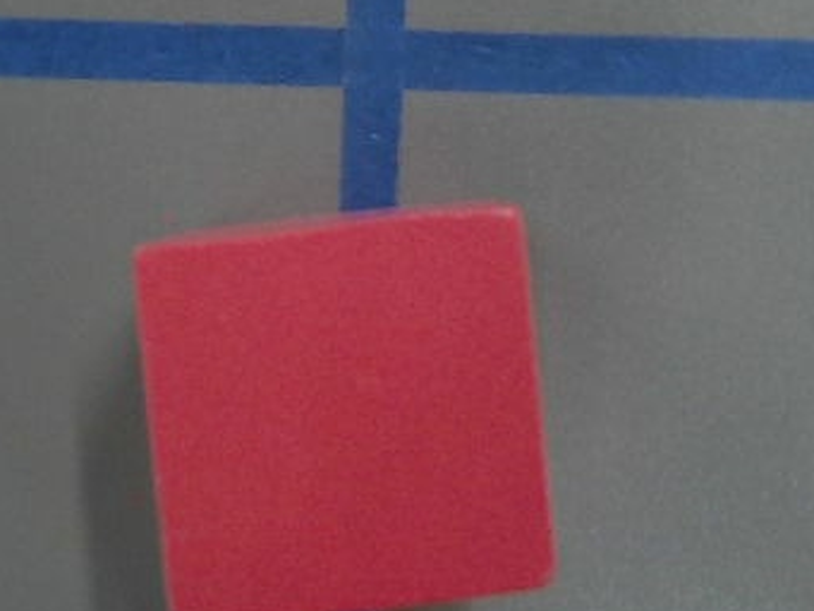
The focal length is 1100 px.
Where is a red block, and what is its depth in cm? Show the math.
Pixel: (343, 372)
Endpoints: (153, 433), (536, 396)
Span in pixels = sqrt((536 - 153)^2 + (433 - 396)^2) = 385 px
Actual span ≈ 4.9 cm
Depth = focal length * actual span / span in pixels = 1100 * 4.9 / 385 = 14.0 cm
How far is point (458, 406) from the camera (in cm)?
14.0
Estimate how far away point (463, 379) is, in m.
0.140
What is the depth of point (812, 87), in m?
0.184
